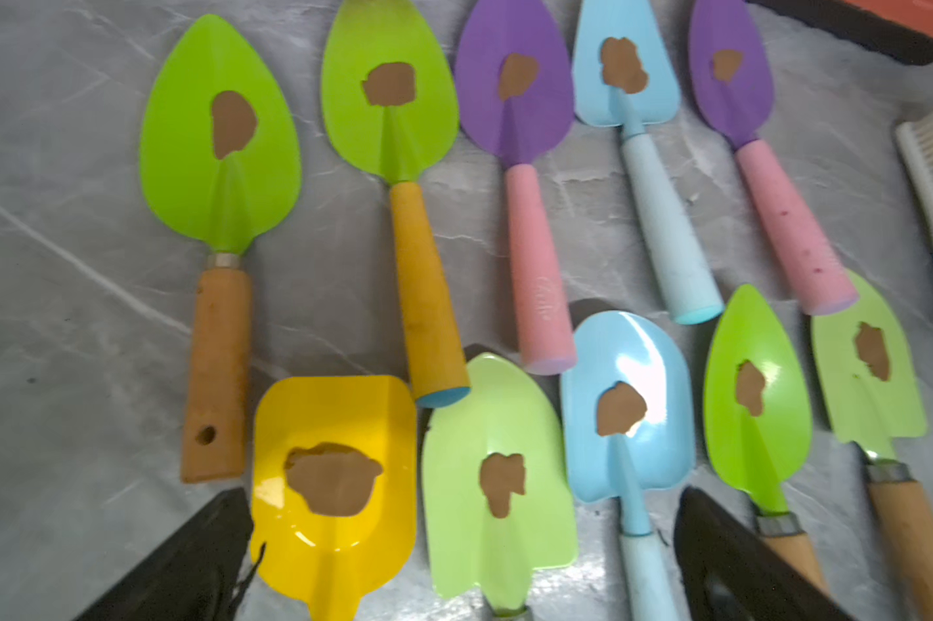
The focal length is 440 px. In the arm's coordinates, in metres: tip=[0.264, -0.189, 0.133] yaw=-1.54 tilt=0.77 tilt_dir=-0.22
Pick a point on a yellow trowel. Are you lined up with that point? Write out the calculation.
Yellow trowel: at (337, 534)
Spot straight below the gripper: (402, 457)
Gap right in the picture ≈ -0.027 m
Gap up in the picture ≈ -0.030 m
Picture right, in the arm's axes = (cos(yaw), sin(yaw)) = (cos(-1.54), sin(-1.54)) = (0.031, -1.000)
Picture up, in the arm's axes = (-sin(yaw), cos(yaw)) = (1.000, 0.031)
Move = gap right × picture right + gap up × picture up = -0.027 × (0.031, -1.000) + (-0.030) × (1.000, 0.031) = (-0.031, 0.026) m
Target = tip + move = (0.264, -0.189) + (-0.031, 0.026) = (0.233, -0.163) m
Length of the move = √((-0.031)² + 0.026²) = 0.040 m
Lined up (within 0.02 m)? 0.040 ≥ 0.02, so no
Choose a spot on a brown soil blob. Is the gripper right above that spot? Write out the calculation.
Brown soil blob: at (333, 480)
Spot straight below the gripper: (402, 457)
Gap right in the picture ≈ -0.029 m
Gap up in the picture ≈ -0.009 m
Picture right, in the arm's axes = (cos(yaw), sin(yaw)) = (cos(-1.54), sin(-1.54)) = (0.031, -1.000)
Picture up, in the arm's axes = (-sin(yaw), cos(yaw)) = (1.000, 0.031)
Move = gap right × picture right + gap up × picture up = -0.029 × (0.031, -1.000) + (-0.009) × (1.000, 0.031) = (-0.010, 0.029) m
Target = tip + move = (0.264, -0.189) + (-0.010, 0.029) = (0.254, -0.160) m
Length of the move = √((-0.010)² + 0.029²) = 0.031 m
Lined up (within 0.02 m)? 0.031 ≥ 0.02, so no
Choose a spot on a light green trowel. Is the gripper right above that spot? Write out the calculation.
Light green trowel: at (496, 480)
Spot straight below the gripper: (402, 457)
Gap right in the picture ≈ 0.047 m
Gap up in the picture ≈ -0.012 m
Picture right, in the arm's axes = (cos(yaw), sin(yaw)) = (cos(-1.54), sin(-1.54)) = (0.031, -1.000)
Picture up, in the arm's axes = (-sin(yaw), cos(yaw)) = (1.000, 0.031)
Move = gap right × picture right + gap up × picture up = 0.047 × (0.031, -1.000) + (-0.012) × (1.000, 0.031) = (-0.011, -0.047) m
Target = tip + move = (0.264, -0.189) + (-0.011, -0.047) = (0.253, -0.236) m
Length of the move = √((-0.011)² + (-0.047)²) = 0.048 m
Lined up (within 0.02 m)? 0.048 ≥ 0.02, so no
